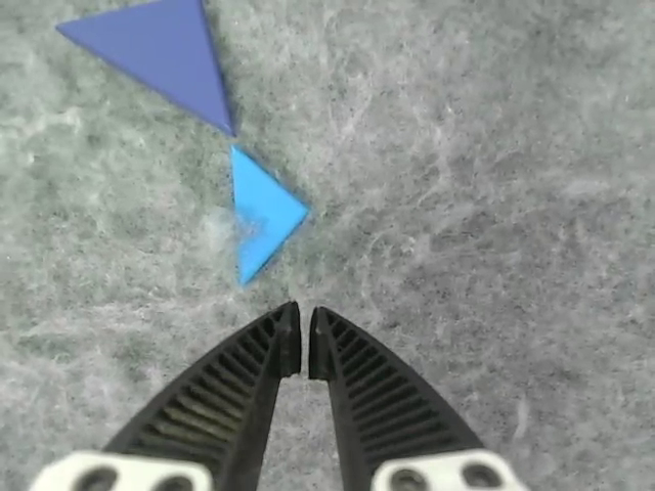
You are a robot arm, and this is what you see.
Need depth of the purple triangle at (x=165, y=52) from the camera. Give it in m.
0.154 metres
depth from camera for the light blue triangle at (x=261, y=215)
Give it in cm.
15.7 centimetres
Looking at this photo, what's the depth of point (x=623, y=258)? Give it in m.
0.165 metres
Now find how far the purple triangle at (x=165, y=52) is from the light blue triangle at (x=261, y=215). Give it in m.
0.063 metres
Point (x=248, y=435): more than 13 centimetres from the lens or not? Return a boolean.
false
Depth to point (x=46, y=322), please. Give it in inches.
6.4 inches
